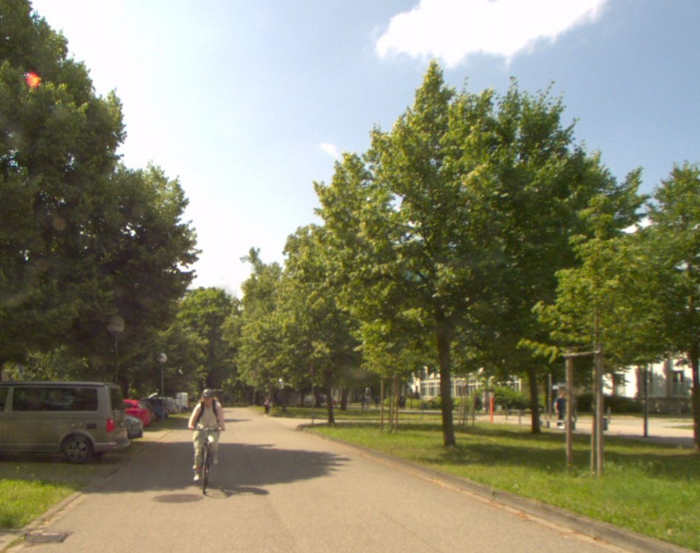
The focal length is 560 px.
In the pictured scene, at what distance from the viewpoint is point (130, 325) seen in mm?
16244

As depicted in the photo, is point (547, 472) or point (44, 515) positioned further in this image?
point (547, 472)

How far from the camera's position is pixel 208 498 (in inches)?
336

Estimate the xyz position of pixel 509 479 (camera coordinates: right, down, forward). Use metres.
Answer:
(2.64, 3.51, 10.17)

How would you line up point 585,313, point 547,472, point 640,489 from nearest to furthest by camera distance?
1. point 640,489
2. point 585,313
3. point 547,472

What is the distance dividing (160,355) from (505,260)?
21.8 m

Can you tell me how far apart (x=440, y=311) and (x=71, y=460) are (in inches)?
367

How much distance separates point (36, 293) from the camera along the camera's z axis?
12824 millimetres

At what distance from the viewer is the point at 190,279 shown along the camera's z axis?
16740 mm

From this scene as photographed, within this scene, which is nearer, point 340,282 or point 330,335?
point 340,282

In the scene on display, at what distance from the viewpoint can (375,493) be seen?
9244 mm

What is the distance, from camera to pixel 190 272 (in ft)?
57.2

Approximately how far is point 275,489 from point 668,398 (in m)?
53.9

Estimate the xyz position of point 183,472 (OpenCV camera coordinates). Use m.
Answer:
(-3.67, 4.24, 11.51)

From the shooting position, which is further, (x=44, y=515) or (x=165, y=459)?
(x=165, y=459)

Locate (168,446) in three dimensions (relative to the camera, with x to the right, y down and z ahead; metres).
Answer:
(-6.20, 5.63, 17.84)

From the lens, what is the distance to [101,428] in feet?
38.6

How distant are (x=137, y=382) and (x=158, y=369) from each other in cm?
369

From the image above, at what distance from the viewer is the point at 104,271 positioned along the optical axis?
1596cm

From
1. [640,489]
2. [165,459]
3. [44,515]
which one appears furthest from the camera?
[165,459]

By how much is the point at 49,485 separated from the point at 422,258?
8.61 metres

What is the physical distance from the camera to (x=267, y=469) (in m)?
12.0

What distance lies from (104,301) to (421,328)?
8674 millimetres
